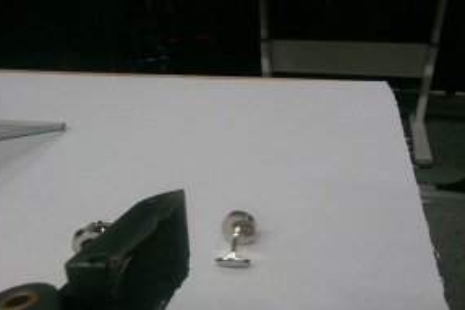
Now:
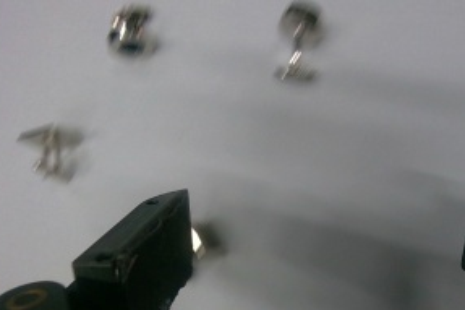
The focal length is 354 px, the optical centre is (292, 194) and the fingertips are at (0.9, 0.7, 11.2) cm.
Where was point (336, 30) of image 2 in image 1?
[266, 233]
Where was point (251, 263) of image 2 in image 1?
out of view
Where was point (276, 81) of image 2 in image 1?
[216, 268]
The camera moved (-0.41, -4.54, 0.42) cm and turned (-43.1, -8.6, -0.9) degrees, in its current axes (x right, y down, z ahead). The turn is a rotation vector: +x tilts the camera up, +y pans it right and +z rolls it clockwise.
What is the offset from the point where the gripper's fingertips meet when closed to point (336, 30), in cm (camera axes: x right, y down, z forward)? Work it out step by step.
Same point in image 1: (266, 233)
Lens distortion: small
Without the rotation = (266, 233) rotated by (43.1, 8.6, 0.9) degrees = (324, -72)
Disparity in y = -72 − 30 = -102 px
Pixels from centre = -72 − 194 = -266 px
Depth = (focal length × move down − pixels from centre × move ahead) / disparity = (354 × (-4.54) − (-266) × 0.42) / (-102) = (-1607.16 − (-111.72)) / (-102) = -1495.44 / (-102) = 14.7 cm
Right of the camera = (x − centre x) × depth / focal length = (336 − 292) × 14.7 / 354 = 1.8 cm
Down from the camera = (y − centre y) × depth / focal length = (30 − 194) × 14.7 / 354 = -6.8 cm
Offset = (right, down, depth) − fingertips = (1.8, -6.8, 14.7) − (0.9, 0.7, 11.2) = (0.9, -7.5, 3.5) cm
Between the fingers? no
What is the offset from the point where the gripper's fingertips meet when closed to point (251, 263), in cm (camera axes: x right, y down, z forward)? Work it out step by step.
Same point in image 1: out of view, so can't triangulate
Estimated depth ≈ 13.5 cm
Right of the camera = (x − centre x) × depth / focal length = (251 − 292) × 13.5 / 354 = -1.6 cm
Down from the camera = (y − centre y) × depth / focal length = (263 − 194) × 13.5 / 354 = 2.6 cm
Offset = (right, down, depth) − fingertips = (-1.6, 2.6, 13.5) − (0.9, 0.7, 11.2) = (-2.5, 1.9, 2.3) cm
Between the fingers? no
